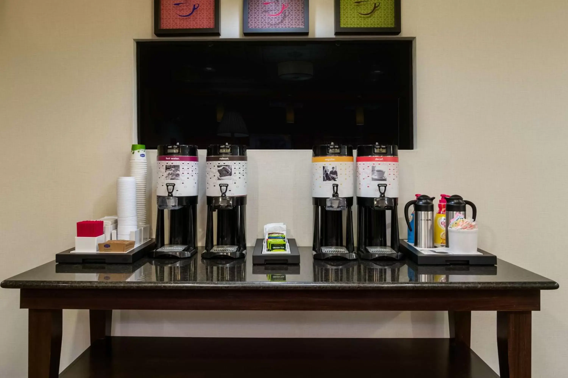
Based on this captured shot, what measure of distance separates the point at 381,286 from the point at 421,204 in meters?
0.49

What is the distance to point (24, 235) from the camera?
186 centimetres

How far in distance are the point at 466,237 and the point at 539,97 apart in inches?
36.3

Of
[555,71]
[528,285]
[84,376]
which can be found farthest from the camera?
[555,71]

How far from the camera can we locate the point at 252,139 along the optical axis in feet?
6.14

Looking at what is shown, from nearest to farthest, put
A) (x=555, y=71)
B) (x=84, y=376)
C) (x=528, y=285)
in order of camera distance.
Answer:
(x=528, y=285) → (x=84, y=376) → (x=555, y=71)

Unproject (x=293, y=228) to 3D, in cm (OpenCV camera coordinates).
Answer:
(5, 20, 185)

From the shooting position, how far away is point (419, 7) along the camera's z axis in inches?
72.3

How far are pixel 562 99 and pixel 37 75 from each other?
8.52 feet

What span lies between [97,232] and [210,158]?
547 millimetres

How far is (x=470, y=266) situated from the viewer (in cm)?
142

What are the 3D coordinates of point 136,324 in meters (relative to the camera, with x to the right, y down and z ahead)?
(-0.74, 0.68, 1.86)

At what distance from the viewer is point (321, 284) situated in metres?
1.22

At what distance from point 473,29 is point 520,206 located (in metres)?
0.90

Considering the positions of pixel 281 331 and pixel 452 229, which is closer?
pixel 452 229

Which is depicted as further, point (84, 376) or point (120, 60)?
point (120, 60)

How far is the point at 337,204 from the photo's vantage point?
1.49 meters

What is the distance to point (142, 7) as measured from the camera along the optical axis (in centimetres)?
186

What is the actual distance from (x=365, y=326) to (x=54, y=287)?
1362mm

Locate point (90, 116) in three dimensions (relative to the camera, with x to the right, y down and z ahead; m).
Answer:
(-0.96, -0.36, 1.86)

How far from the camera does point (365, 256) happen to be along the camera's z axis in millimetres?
1520

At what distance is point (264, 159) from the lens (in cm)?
185
